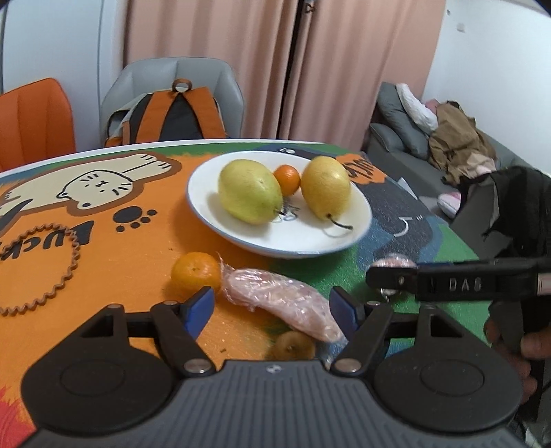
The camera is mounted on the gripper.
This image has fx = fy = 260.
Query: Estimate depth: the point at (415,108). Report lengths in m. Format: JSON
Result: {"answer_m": 1.681}
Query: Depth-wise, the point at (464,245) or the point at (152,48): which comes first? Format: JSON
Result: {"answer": "point at (464,245)"}
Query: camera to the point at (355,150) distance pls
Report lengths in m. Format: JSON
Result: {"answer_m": 2.067}
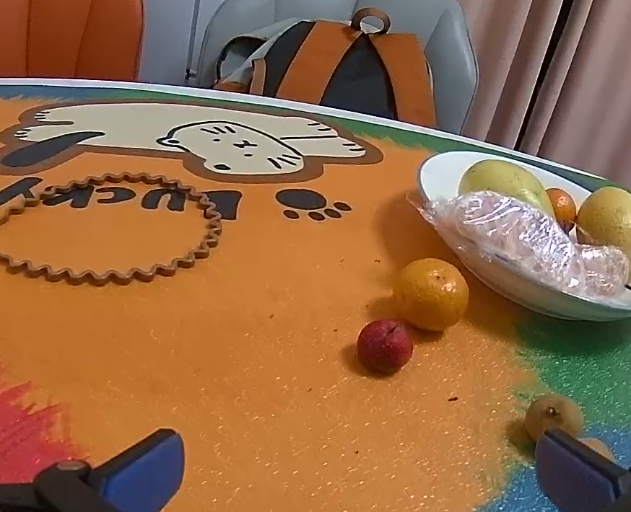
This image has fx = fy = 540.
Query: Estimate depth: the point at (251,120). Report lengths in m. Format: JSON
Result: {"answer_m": 0.509}
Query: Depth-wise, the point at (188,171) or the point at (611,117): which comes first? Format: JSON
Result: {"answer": "point at (188,171)"}
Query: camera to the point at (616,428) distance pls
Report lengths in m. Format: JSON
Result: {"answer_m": 0.245}
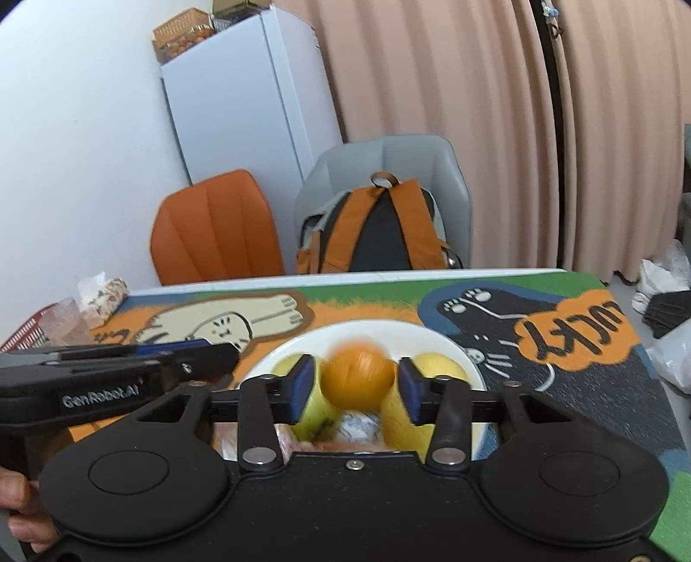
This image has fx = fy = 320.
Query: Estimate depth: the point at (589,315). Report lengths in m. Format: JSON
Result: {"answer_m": 0.292}
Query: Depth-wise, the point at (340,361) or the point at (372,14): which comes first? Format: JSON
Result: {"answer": "point at (340,361)"}
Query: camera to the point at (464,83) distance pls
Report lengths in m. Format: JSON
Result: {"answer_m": 1.113}
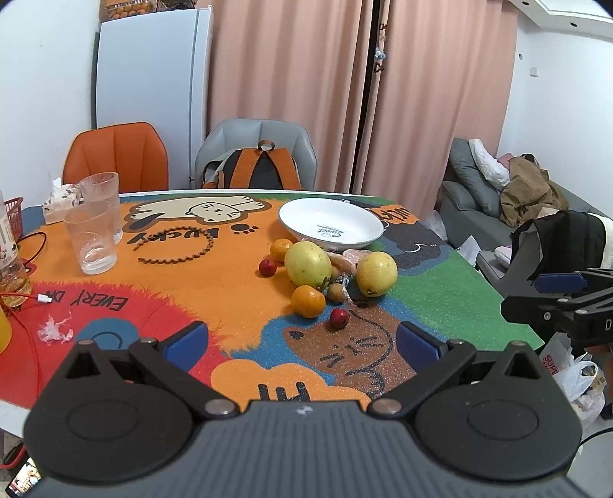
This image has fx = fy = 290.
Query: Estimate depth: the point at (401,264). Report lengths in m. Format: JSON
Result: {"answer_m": 0.511}
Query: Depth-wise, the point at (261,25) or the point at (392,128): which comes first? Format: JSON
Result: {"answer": "point at (261,25)"}
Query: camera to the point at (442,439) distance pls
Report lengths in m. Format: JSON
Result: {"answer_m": 0.043}
